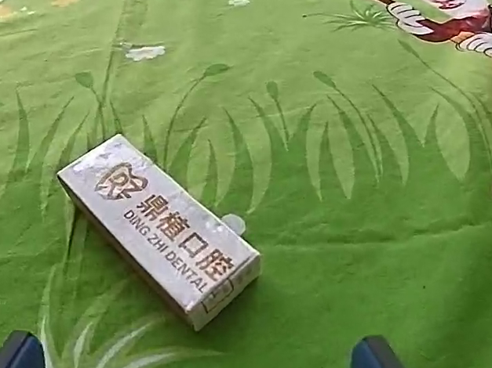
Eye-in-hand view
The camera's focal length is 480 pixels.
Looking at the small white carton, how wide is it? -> Somewhere near 1.2 inches.
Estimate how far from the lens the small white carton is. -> 6.0 inches or so.
